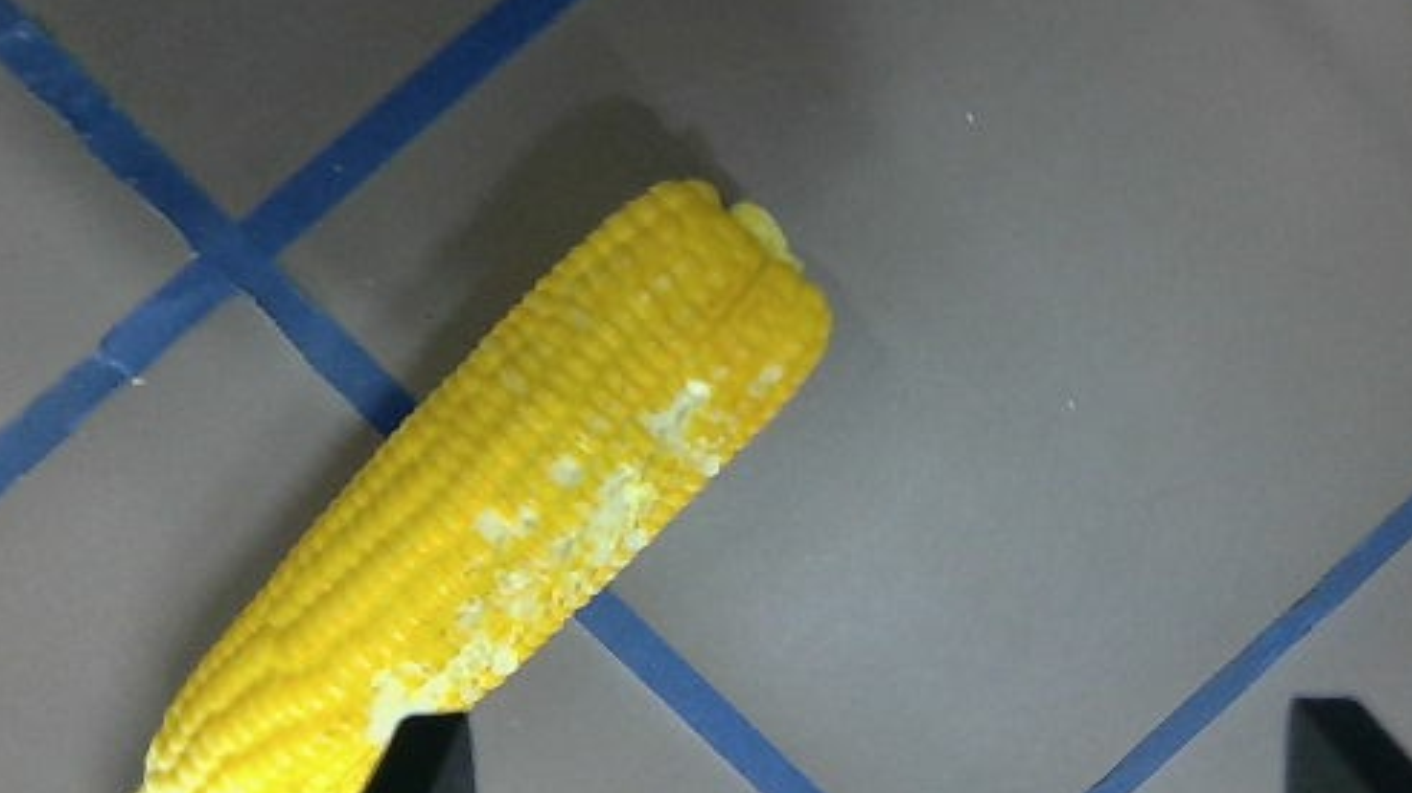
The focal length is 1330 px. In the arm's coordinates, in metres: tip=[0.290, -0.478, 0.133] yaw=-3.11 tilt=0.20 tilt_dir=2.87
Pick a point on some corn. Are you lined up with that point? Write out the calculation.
Corn: at (674, 334)
Where the gripper would land: (737, 469)
Offset right in the image ≈ -0.012 m
Offset up in the image ≈ 0.029 m
Image right, in the arm's axes = (cos(yaw), sin(yaw)) = (cos(-3.11), sin(-3.11)) = (-1.000, -0.032)
Image up, in the arm's axes = (-sin(yaw), cos(yaw)) = (0.032, -1.000)
Move = offset right * image right + offset up * image up = -0.012 * (-1.000, -0.032) + 0.029 * (0.032, -1.000) = (0.013, -0.029) m
New position = tip + move = (0.290, -0.478) + (0.013, -0.029) = (0.303, -0.507) m
Length of the move = sqrt(0.013^2 + (-0.029)^2) = 0.032 m
Lined up (within 0.02 m)? 0.032 >= 0.02, so no
